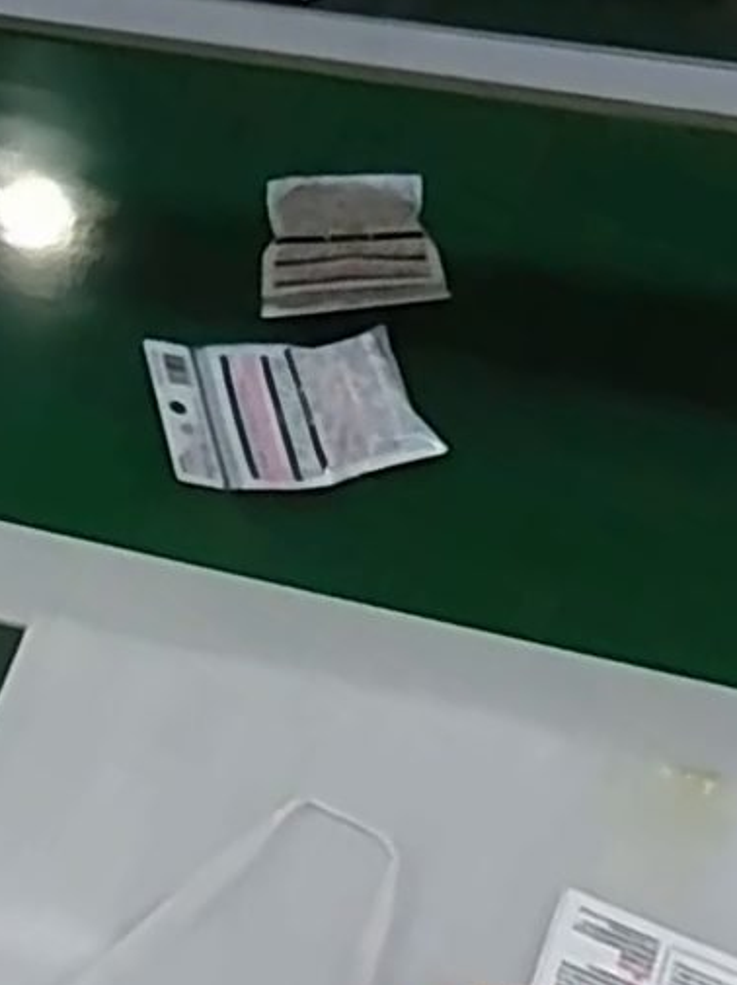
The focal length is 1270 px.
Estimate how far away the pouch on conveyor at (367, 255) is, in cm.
71.1
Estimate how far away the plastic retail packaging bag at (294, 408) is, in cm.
63.0
